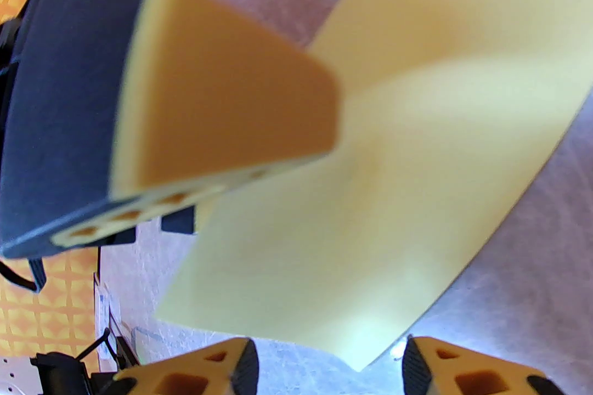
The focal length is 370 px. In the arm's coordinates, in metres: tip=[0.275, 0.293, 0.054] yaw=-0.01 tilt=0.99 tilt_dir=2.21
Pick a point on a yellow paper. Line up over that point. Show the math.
Yellow paper: at (467, 44)
Where the gripper would land: (421, 313)
Offset right in the picture: about 0.030 m
Offset up in the picture: about 0.099 m
Picture right, in the arm's axes = (cos(yaw), sin(yaw)) = (cos(-0.01), sin(-0.01)) = (1.000, -0.010)
Picture up, in the arm's axes = (-sin(yaw), cos(yaw)) = (0.010, 1.000)
Move = offset right * picture right + offset up * picture up = 0.030 * (1.000, -0.010) + 0.099 * (0.010, 1.000) = (0.031, 0.099) m
Goal = tip + move = (0.275, 0.293) + (0.031, 0.099) = (0.306, 0.392) m
Distance to move = sqrt(0.031^2 + 0.099^2) = 0.104 m
Lined up to begin with (within 0.02 m)? 0.104 >= 0.02, so no
